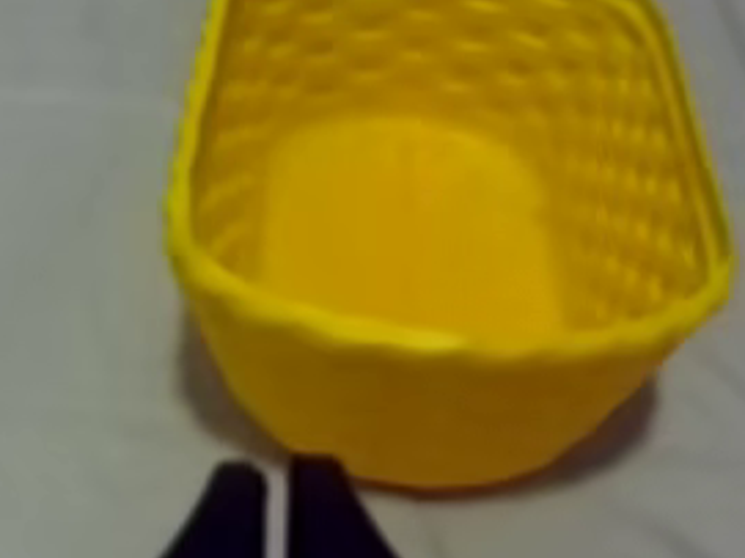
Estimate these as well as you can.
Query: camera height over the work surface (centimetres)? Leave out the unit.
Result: 34.5
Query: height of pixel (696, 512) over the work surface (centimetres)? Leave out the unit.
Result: 0.0
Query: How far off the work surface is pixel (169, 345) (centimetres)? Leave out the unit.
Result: 0.0
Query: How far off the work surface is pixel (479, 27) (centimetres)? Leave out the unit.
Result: 5.6
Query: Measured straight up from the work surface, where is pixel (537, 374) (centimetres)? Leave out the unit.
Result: 9.6
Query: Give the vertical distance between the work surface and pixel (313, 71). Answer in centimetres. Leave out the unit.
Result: 3.4
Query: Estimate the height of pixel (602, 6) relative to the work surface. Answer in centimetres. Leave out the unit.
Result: 8.6
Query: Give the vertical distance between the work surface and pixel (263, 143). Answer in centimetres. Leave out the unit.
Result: 1.8
